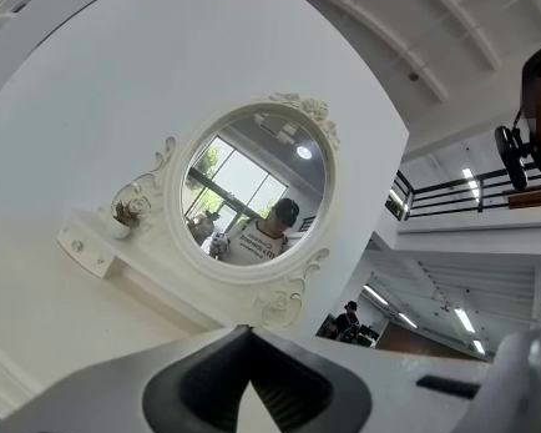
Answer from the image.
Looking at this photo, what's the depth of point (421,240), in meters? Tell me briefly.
The camera sees point (421,240) at a depth of 2.391 meters.
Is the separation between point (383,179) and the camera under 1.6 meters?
yes
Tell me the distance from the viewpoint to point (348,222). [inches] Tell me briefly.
Measured from the camera, point (348,222) is 26.0 inches away.
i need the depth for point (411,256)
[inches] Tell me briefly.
The distance between the lens and point (411,256) is 104.0 inches.
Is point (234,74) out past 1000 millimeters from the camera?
no
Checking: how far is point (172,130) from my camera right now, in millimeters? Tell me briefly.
Point (172,130) appears at a camera distance of 495 millimeters.
